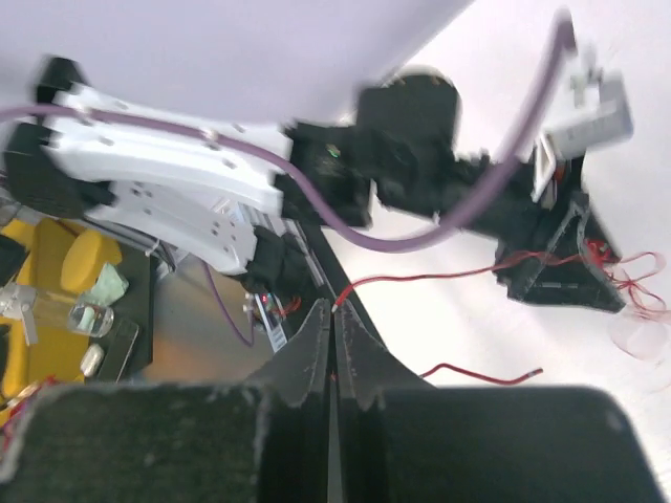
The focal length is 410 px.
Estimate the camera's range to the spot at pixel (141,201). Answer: 400 millimeters
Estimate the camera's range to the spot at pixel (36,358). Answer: 2053 millimeters
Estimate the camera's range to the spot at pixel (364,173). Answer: 323 millimeters
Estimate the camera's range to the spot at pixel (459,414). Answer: 32 millimeters
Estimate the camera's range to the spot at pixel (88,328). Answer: 874 millimeters
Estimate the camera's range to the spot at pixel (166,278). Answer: 886 millimeters
